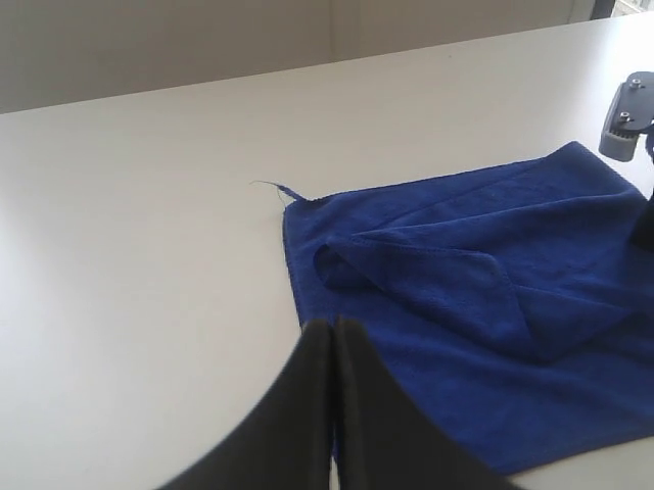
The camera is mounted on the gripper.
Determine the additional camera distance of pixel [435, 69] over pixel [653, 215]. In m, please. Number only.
0.293

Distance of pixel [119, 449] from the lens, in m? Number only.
0.331

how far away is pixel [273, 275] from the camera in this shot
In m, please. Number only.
0.439

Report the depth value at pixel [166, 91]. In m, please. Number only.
0.714

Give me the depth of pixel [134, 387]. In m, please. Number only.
0.365

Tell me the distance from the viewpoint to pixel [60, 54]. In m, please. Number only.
0.676

